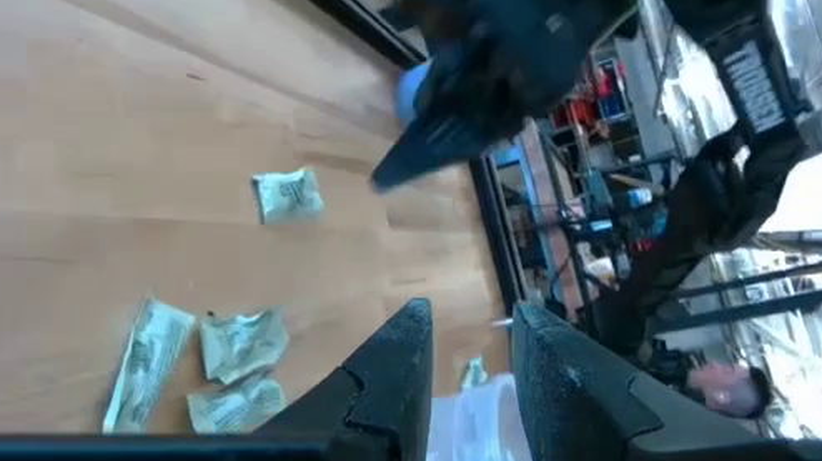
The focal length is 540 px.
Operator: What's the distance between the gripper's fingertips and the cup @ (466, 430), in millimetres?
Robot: 213 millimetres
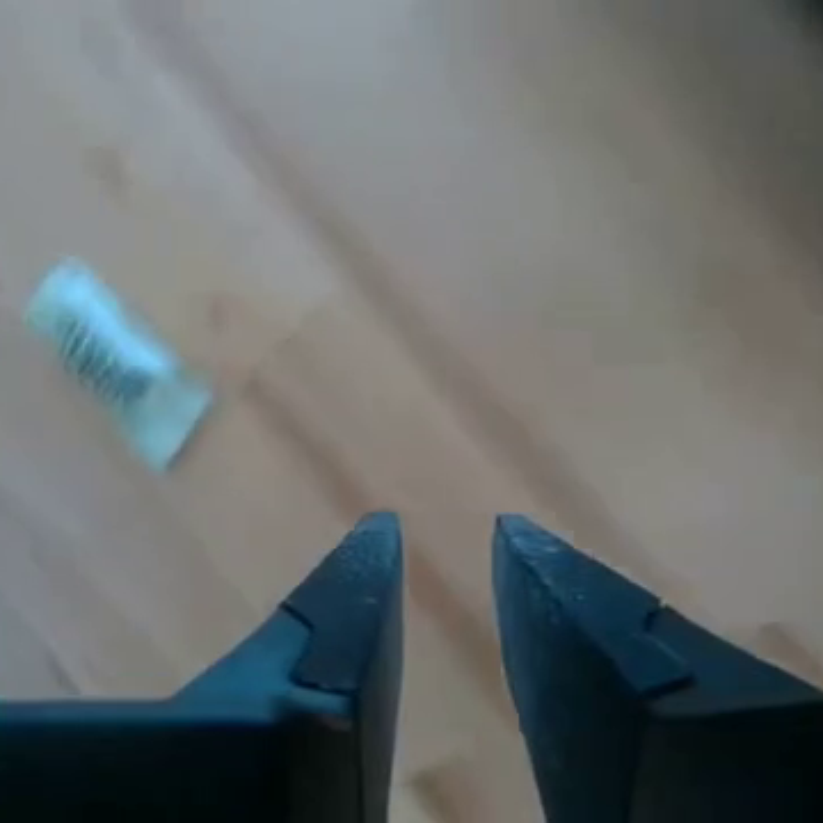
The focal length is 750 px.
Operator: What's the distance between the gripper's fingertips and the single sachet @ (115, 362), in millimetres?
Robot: 131 millimetres
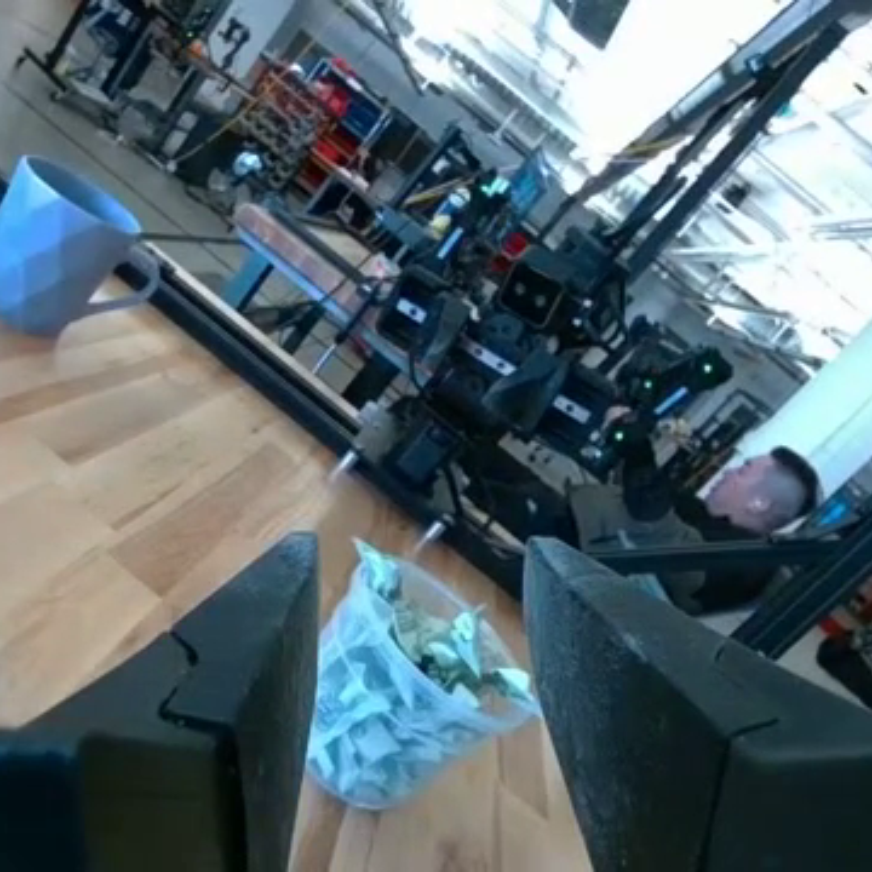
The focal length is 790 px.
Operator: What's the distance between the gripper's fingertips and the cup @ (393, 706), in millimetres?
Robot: 239 millimetres
